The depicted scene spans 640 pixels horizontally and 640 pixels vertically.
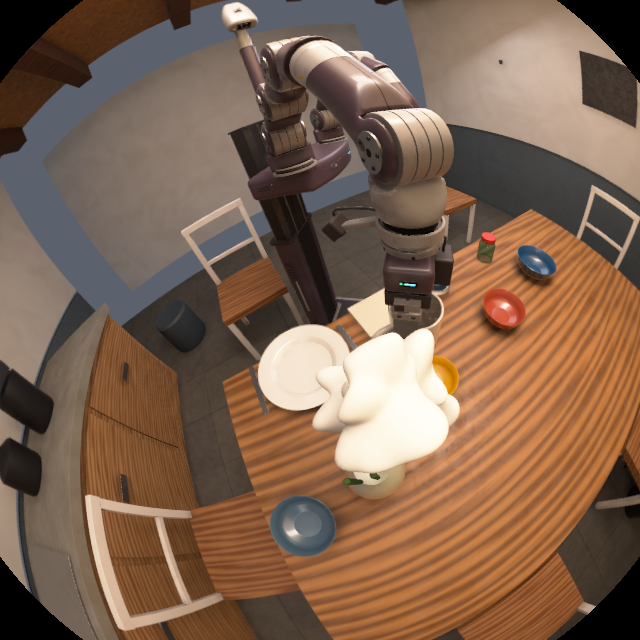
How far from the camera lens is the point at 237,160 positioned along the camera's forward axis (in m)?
2.927

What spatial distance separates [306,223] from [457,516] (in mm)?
1146

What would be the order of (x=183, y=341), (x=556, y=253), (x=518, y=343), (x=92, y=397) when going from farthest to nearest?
1. (x=183, y=341)
2. (x=92, y=397)
3. (x=556, y=253)
4. (x=518, y=343)

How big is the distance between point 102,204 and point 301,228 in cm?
371.6

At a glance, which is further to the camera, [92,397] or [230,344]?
[230,344]

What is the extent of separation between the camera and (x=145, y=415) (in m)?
1.160

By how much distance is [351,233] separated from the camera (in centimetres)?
248.9

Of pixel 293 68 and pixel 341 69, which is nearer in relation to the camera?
pixel 341 69

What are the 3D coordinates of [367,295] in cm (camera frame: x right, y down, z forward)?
(37.4, -19.3, 185.9)

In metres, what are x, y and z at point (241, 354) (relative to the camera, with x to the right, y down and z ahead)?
(-0.618, 0.272, 1.807)

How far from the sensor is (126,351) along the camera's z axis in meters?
1.272

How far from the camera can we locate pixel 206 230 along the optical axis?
11.289 ft

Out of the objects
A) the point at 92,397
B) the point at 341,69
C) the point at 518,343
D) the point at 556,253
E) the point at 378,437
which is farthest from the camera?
the point at 92,397

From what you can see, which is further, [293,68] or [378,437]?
[293,68]

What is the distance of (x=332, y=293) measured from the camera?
139.1cm

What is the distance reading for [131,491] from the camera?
69.9 cm

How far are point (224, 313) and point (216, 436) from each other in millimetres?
845

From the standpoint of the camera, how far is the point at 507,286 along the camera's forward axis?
66.8 cm

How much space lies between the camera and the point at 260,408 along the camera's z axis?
0.641 m

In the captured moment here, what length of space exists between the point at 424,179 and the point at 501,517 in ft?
2.152

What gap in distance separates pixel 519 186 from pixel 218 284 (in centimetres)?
327.0

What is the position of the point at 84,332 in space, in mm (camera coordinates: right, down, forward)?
(-1574, 84, 1051)

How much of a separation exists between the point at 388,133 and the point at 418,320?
0.586 feet
